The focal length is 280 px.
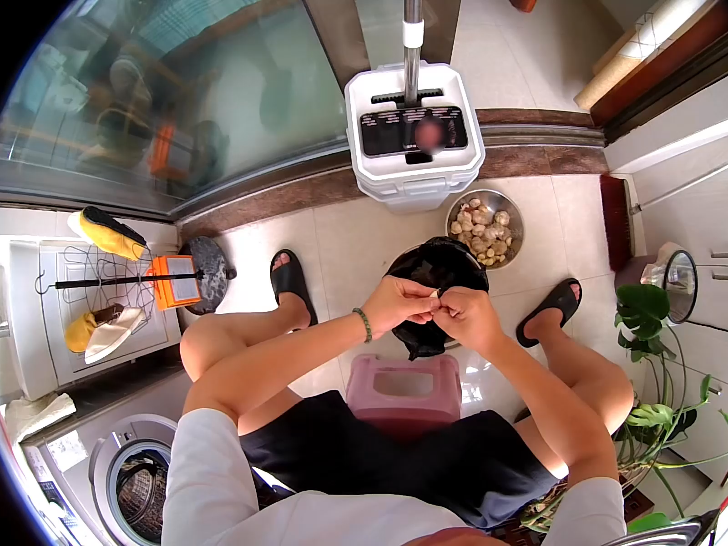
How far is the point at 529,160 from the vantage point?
74.2cm

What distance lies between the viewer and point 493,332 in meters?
0.356

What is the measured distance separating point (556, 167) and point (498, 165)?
236 millimetres

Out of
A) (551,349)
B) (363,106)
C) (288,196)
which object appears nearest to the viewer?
(363,106)

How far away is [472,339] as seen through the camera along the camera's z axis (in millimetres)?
367

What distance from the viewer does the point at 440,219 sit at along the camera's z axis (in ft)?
2.594

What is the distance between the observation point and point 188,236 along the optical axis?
0.950 meters

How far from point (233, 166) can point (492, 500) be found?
1.188 m

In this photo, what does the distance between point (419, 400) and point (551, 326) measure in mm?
402

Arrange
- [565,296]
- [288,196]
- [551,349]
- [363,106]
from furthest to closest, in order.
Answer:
1. [288,196]
2. [565,296]
3. [551,349]
4. [363,106]

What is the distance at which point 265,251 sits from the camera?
934mm

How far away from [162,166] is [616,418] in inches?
55.78

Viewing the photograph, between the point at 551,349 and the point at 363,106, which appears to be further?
the point at 551,349

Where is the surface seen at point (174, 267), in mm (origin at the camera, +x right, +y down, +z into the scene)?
(-671, -27, 817)

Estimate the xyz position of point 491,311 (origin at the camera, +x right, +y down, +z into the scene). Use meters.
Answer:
(0.178, 0.054, 0.361)

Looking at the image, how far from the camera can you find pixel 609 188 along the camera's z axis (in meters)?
0.675

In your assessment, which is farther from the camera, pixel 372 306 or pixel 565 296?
pixel 565 296

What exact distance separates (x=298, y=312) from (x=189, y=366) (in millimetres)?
463

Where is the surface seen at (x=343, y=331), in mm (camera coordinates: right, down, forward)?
(-28, 79, 374)

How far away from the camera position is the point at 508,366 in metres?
0.342

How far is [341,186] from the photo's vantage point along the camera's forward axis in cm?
85.1

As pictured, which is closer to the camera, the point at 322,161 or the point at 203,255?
the point at 322,161

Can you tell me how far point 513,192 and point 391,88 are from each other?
55.9cm
